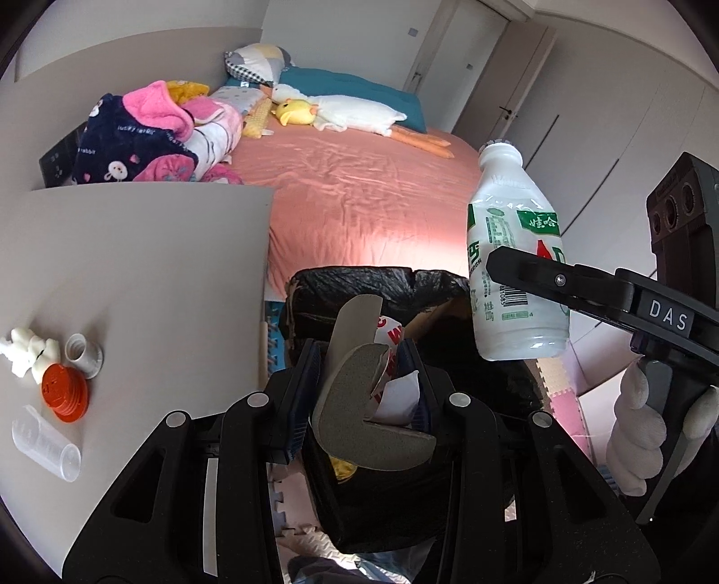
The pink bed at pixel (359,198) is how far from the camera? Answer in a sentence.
I'd estimate 92.1 cm.
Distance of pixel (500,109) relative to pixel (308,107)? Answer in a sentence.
I'd say 204.5 cm.
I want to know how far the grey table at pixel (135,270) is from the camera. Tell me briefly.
Around 20.1 cm.
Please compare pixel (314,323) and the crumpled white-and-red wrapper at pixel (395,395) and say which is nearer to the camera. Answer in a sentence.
It's the crumpled white-and-red wrapper at pixel (395,395).
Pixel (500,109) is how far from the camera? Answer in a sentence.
It's 205.6 cm away.
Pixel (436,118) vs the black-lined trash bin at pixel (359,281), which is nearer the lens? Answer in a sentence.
It's the black-lined trash bin at pixel (359,281).
